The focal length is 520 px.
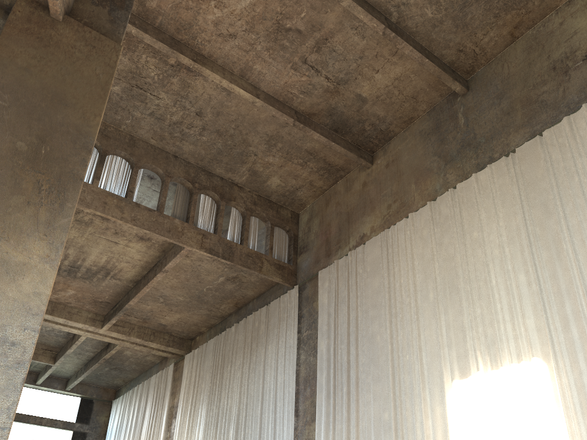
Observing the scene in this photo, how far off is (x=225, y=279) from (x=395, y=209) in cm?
625

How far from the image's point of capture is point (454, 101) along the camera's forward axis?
42.0 feet

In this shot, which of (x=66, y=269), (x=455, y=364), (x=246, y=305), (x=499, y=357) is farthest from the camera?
(x=246, y=305)

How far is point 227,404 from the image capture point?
1600 centimetres

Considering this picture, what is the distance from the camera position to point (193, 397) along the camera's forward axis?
18.3 m

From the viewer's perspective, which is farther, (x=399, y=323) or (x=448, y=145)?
(x=448, y=145)

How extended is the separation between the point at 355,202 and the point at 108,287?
8.79 metres

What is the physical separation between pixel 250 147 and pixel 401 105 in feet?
13.9

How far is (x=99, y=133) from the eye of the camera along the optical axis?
1397cm

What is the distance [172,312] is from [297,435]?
778 cm

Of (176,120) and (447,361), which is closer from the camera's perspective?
(447,361)

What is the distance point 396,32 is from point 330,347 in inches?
289

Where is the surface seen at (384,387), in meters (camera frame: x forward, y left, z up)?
(10.66, -1.95, -3.56)

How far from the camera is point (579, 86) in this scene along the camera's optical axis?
9.99m

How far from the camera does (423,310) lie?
10651mm

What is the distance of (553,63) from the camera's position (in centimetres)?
1075

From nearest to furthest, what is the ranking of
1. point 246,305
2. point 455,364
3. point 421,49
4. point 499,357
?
point 499,357 → point 455,364 → point 421,49 → point 246,305

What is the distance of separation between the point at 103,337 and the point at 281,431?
376 inches

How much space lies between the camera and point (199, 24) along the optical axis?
1186cm

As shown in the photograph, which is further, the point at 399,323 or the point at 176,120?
the point at 176,120

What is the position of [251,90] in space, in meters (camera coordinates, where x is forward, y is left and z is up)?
(12.94, 1.00, 3.06)

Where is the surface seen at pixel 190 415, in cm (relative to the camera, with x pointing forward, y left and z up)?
(1796, 373, -702)

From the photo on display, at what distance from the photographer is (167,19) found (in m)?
11.8
